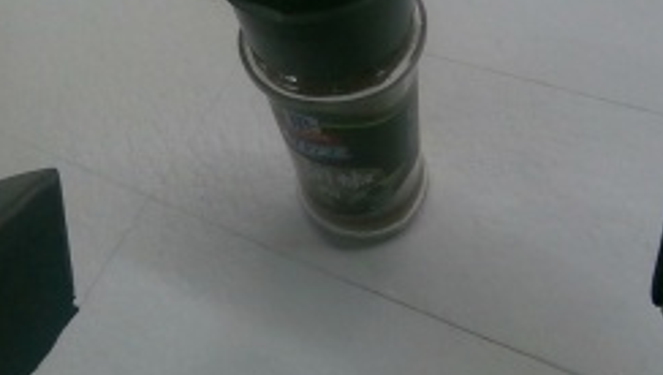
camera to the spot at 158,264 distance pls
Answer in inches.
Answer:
Roughly 7.7 inches
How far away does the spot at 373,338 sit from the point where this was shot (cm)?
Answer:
Roughly 17.5 centimeters
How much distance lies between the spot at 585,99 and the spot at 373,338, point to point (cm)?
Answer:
Roughly 10.9 centimeters
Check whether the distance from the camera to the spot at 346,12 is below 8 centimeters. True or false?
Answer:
False
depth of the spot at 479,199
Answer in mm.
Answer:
Roughly 191 millimeters
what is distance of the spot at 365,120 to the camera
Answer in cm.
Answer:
Roughly 13.4 centimeters
